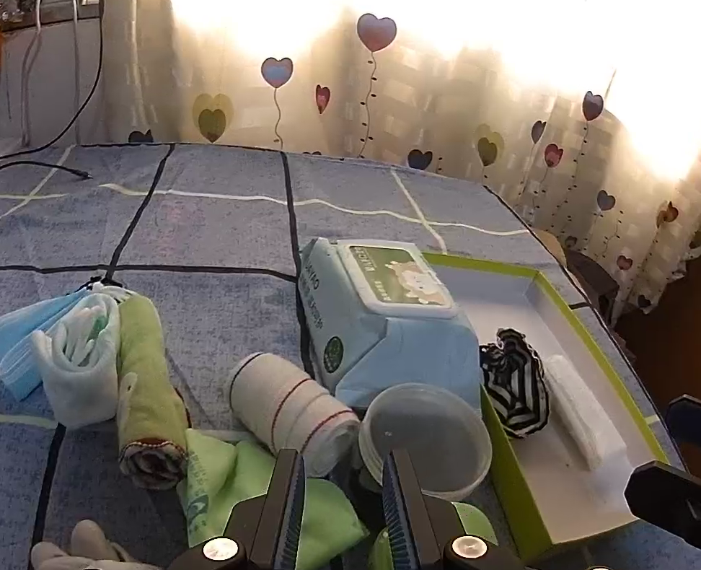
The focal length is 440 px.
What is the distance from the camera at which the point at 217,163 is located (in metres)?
0.56

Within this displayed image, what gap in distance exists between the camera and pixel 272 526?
80 millimetres

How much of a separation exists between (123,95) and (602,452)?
27.30 inches

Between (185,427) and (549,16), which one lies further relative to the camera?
(549,16)

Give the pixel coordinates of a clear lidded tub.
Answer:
(425, 440)

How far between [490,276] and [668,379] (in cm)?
85.7

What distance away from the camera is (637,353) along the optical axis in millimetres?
1014

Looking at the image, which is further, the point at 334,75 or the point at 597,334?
the point at 334,75

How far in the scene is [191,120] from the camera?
2.008 feet

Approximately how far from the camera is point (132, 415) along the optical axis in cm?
19.2

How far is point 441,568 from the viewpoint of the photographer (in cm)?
6.8

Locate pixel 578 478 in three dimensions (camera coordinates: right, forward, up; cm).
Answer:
(17.2, 27.7, -13.8)

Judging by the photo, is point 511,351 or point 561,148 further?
point 561,148

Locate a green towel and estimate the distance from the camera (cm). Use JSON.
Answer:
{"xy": [148, 386], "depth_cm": 20.5}

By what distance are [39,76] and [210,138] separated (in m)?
0.36

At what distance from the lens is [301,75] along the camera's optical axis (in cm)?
61.2

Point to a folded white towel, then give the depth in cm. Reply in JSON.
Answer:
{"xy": [588, 418], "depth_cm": 29.4}

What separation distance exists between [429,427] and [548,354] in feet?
0.74

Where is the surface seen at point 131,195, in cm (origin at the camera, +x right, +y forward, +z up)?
(-24.4, 45.3, 10.9)

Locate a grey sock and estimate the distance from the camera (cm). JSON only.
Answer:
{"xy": [83, 552], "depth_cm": 14.6}

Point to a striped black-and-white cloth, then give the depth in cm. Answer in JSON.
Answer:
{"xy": [519, 389], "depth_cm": 30.2}

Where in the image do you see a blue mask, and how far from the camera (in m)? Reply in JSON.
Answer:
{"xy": [20, 350], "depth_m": 0.220}

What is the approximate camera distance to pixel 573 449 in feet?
0.98
